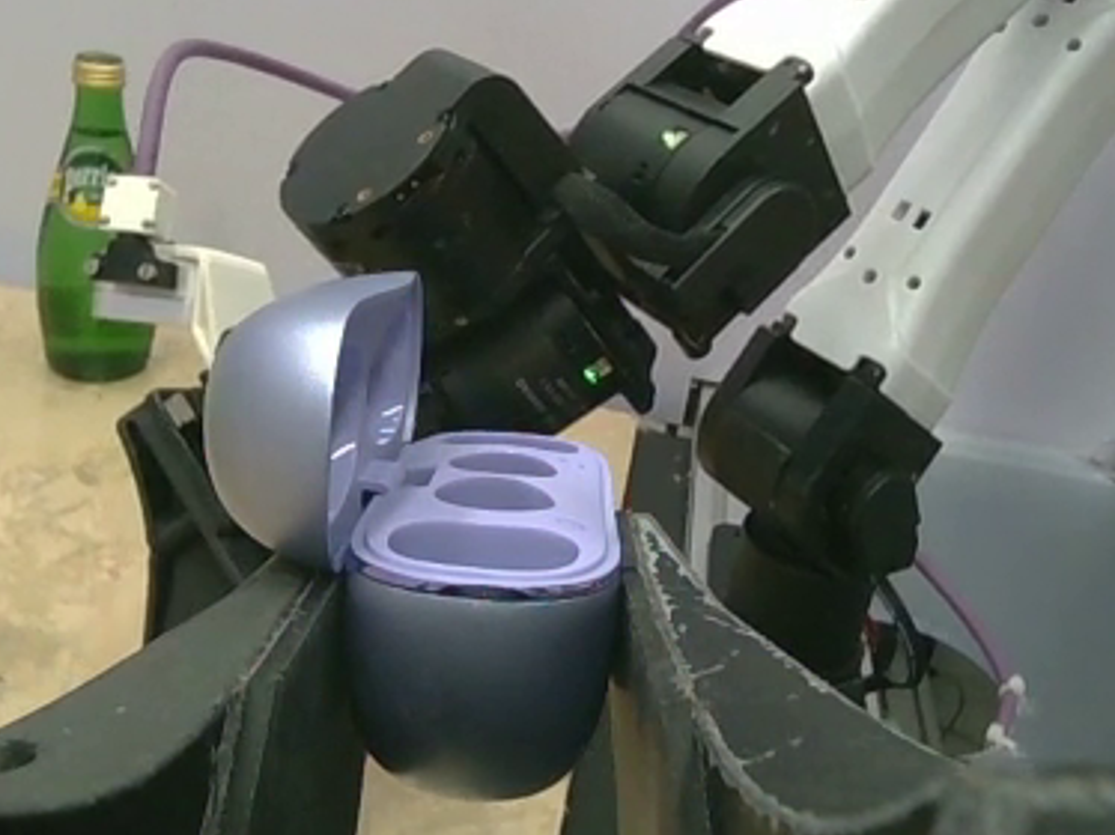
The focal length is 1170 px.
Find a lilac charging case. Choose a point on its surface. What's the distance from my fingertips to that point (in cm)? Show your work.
Where the fingertips would meet: pixel (491, 547), depth ≈ 14.8 cm
Lilac charging case: pixel (472, 541), depth ≈ 11.7 cm
Forward = object depth - fingertip depth = 11.7 - 14.8 = -3.1 cm
Right of the fingertips ≈ 0.0 cm
Down from the fingertips ≈ -0.6 cm
Distance = sqrt(forward^2 + right^2 + down^2) = sqrt((-3.1)^2 + 0.0^2 + (-0.6)^2) = 3.2 cm
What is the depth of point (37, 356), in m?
0.705
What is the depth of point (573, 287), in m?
0.348
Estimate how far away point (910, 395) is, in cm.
45.2
